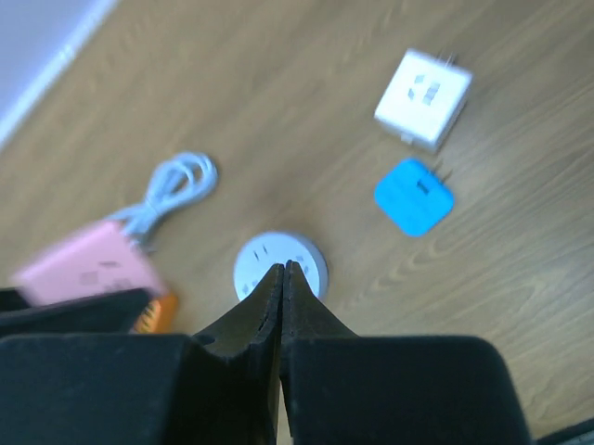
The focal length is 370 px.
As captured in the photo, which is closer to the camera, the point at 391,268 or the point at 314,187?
the point at 391,268

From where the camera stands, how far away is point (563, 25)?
31.4cm

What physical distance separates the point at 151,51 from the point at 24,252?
383mm

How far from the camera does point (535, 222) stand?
12.78 inches

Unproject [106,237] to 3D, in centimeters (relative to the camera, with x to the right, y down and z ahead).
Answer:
(-11.8, 0.8, 22.4)

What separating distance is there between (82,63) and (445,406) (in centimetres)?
64.7

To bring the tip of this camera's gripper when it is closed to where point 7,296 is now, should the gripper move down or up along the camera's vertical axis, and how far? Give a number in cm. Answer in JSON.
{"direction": "down", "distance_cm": 2.7}

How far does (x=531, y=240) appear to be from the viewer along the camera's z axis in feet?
1.07

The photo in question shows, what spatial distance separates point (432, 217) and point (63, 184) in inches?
20.64

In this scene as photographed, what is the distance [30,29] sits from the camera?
493 millimetres

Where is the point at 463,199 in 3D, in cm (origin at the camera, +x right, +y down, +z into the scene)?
(15.6, -2.4, 34.6)

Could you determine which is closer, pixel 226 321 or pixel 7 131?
pixel 226 321

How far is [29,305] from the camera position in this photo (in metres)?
0.23

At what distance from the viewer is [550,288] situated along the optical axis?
1.052ft

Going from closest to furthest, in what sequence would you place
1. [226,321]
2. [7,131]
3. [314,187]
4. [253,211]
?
[226,321], [314,187], [253,211], [7,131]

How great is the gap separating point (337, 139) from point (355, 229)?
0.10 m

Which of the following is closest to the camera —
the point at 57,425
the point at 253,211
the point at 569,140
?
the point at 57,425

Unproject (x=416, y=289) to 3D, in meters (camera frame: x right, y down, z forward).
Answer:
(0.117, 0.064, 0.363)

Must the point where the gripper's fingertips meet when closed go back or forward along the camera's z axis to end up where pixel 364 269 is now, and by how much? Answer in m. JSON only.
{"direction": "forward", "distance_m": 0.233}

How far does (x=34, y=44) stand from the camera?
0.51 metres

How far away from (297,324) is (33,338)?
5.7 centimetres

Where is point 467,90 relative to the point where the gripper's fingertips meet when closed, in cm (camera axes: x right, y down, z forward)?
(14.4, -13.0, 15.0)

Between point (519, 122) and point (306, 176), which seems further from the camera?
point (306, 176)

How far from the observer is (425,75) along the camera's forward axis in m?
0.30

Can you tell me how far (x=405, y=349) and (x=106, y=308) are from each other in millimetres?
222

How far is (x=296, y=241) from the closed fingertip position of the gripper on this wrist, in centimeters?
23.0

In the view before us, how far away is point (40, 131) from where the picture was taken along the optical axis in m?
0.56
